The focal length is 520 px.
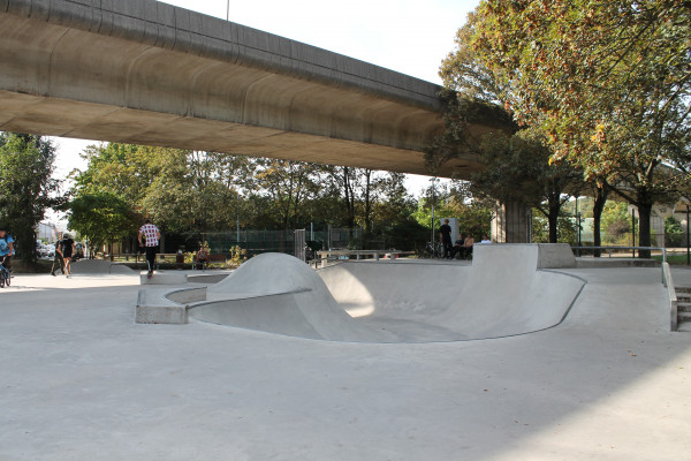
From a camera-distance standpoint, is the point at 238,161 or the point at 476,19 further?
the point at 238,161

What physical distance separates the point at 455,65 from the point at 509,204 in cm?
855

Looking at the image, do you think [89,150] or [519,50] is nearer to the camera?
[519,50]

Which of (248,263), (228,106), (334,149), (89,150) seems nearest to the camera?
(248,263)

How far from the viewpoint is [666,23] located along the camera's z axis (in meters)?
10.1

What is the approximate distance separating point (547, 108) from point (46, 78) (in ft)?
37.4

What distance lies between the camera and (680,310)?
24.9 ft

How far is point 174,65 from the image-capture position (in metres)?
14.1

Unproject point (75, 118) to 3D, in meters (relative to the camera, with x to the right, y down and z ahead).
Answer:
(-7.55, -3.14, 14.55)

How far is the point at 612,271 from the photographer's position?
45.0 feet

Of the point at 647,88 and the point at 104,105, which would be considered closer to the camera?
the point at 647,88

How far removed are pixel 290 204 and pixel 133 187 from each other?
12.9m

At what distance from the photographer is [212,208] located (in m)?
32.2

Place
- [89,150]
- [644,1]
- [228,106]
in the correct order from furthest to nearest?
1. [89,150]
2. [228,106]
3. [644,1]

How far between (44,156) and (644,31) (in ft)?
83.9

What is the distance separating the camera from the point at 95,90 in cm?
1320

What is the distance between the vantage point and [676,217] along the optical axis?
70.7 m

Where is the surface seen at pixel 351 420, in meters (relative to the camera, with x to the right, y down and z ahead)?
(0.04, 1.18, 3.25)

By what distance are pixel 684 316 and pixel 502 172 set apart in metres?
15.4

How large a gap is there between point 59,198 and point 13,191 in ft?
6.39

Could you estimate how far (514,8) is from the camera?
391 inches

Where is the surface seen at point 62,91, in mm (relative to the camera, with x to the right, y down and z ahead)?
(-6877, -3375, 12648)

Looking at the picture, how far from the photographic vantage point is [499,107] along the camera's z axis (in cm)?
2405
